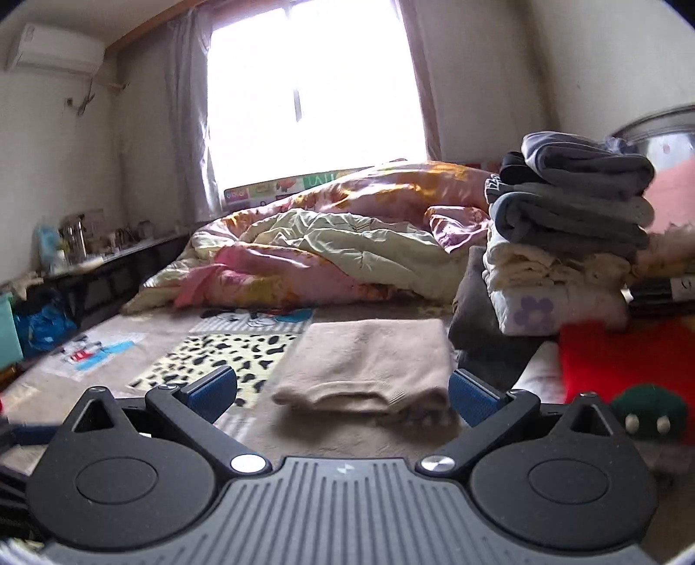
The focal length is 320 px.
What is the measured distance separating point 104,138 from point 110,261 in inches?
50.59

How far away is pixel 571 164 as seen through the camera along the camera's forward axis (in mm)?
302

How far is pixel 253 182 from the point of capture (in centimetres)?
182.1

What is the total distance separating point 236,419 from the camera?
427mm

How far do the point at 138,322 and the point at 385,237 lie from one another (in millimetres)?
825

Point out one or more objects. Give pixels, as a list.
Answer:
- cluttered shelf (87, 256)

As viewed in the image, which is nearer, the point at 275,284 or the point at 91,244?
the point at 275,284

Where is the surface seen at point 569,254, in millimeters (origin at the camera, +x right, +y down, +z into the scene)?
(291, -48, 338)

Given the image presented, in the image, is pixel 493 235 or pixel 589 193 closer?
pixel 589 193

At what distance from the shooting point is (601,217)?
29.8cm

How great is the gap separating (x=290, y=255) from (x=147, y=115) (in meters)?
1.965

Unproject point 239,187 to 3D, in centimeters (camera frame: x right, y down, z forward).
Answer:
(-62.4, -63.4, 182.4)

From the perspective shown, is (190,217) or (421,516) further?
(190,217)

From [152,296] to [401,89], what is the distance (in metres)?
1.658

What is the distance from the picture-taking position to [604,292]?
318 millimetres

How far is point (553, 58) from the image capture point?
1.133m

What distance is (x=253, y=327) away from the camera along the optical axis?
0.760m

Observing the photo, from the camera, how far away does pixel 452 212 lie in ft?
2.668
